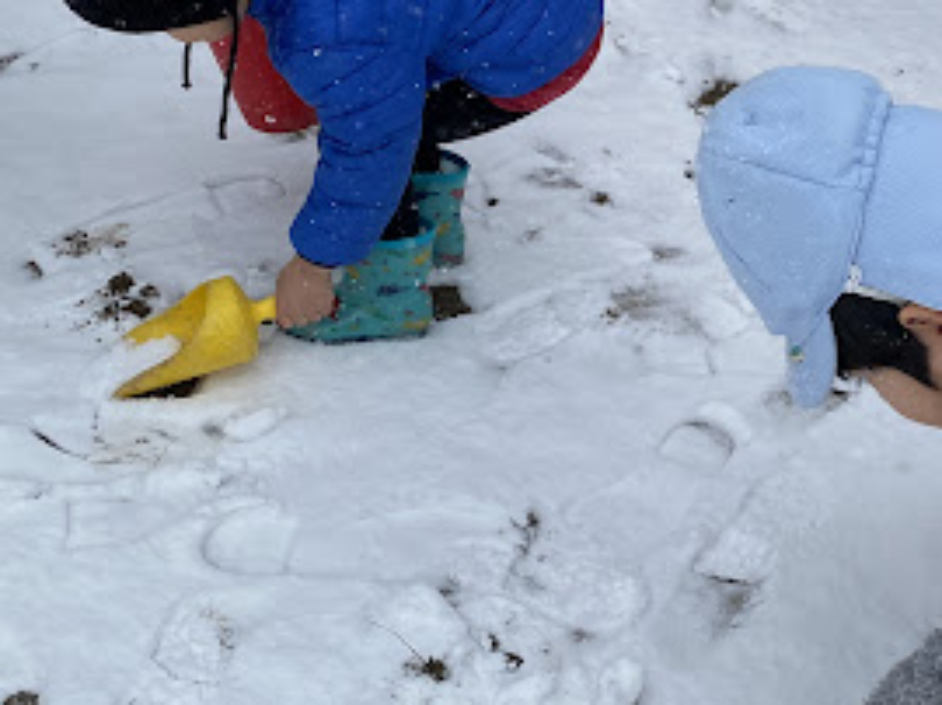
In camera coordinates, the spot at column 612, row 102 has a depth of 2.28 meters.
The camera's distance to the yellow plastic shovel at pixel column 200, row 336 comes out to 1.79 meters.
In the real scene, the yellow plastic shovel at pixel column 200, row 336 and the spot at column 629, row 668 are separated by 0.49 meters, point to point.
